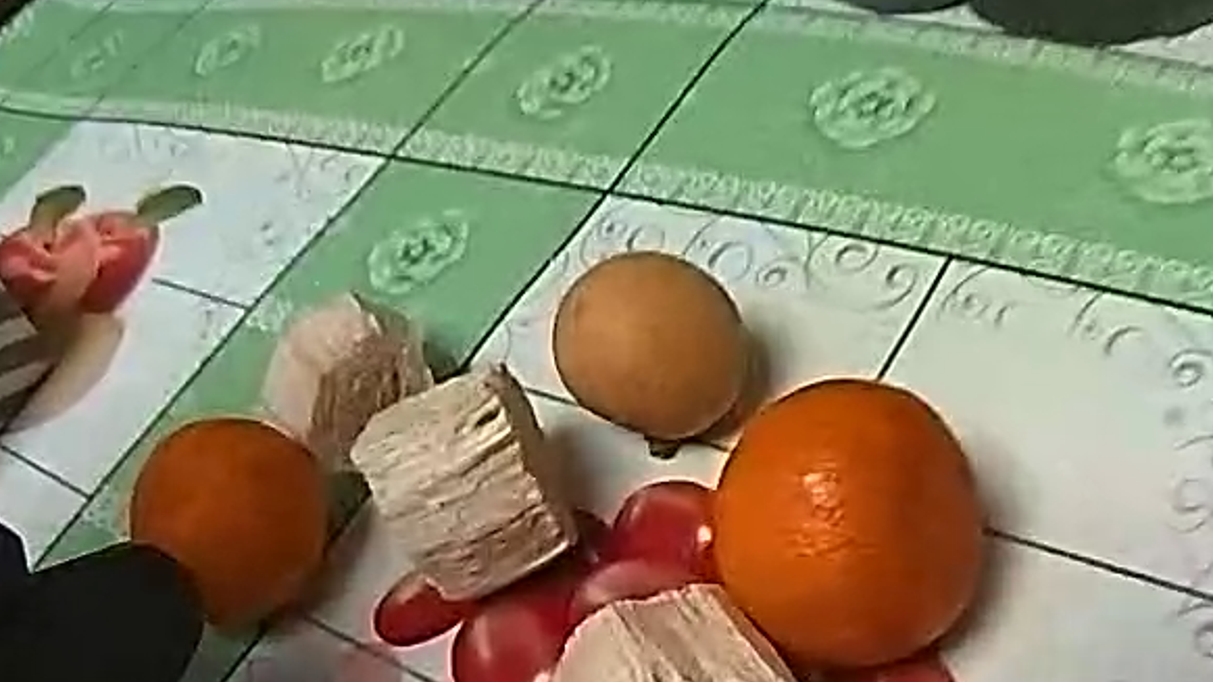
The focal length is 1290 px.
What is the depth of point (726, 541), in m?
0.143
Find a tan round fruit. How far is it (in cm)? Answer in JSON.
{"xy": [649, 338], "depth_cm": 17.0}
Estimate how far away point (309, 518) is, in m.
0.179
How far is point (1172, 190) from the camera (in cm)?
18.9
